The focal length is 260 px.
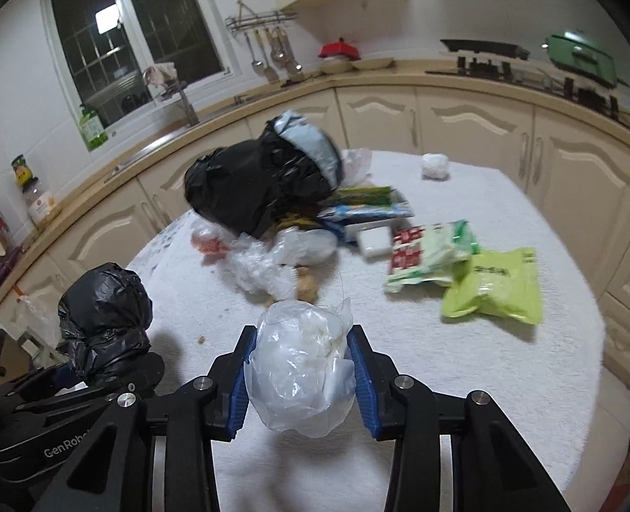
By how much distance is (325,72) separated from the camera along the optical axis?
1326mm

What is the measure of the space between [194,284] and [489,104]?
80.6cm

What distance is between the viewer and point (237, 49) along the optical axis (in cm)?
110.9

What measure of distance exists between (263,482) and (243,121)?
0.96 meters

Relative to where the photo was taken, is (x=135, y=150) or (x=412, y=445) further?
(x=135, y=150)

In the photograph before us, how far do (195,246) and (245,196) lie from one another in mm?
111

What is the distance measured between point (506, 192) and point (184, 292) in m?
0.36

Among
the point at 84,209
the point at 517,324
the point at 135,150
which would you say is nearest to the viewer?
the point at 517,324

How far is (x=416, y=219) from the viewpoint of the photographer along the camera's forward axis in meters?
0.24

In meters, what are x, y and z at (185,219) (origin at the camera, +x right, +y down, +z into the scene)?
(-0.210, -0.061, 0.392)

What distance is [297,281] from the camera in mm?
185

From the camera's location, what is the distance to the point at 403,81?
0.70 meters

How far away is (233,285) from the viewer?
237 millimetres

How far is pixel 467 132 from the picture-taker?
0.64 meters

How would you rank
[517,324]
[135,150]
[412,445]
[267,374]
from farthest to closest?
[135,150] → [517,324] → [267,374] → [412,445]

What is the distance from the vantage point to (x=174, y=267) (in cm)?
29.0

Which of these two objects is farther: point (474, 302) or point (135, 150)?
point (135, 150)

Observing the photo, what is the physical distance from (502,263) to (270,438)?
19.2 centimetres

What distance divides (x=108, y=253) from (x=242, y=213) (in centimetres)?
84.6

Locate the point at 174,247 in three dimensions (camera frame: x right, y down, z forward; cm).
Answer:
(-19.2, -1.3, 32.8)

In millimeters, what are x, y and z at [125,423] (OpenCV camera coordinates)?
(-51, 45, 47)

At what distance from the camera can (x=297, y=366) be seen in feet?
0.29

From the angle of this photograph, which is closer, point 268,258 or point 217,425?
point 217,425
